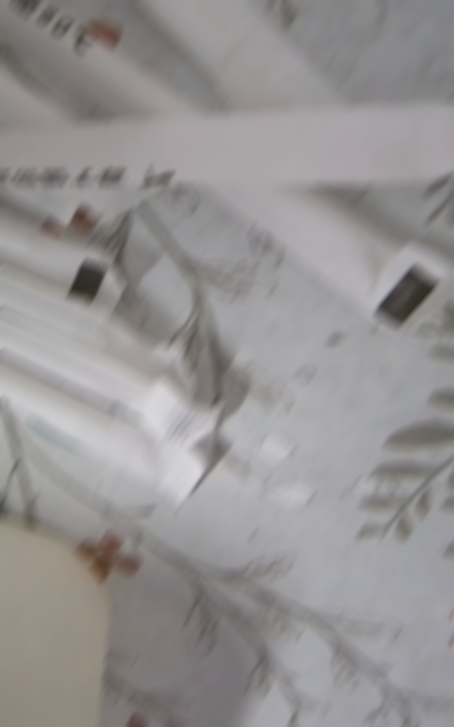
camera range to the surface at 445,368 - 11 cm
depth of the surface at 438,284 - 10 cm
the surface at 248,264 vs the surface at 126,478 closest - the surface at 248,264
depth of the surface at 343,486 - 13 cm
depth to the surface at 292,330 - 11 cm
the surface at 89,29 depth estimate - 7 cm
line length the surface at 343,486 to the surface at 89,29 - 10 cm
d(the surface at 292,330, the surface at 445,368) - 3 cm
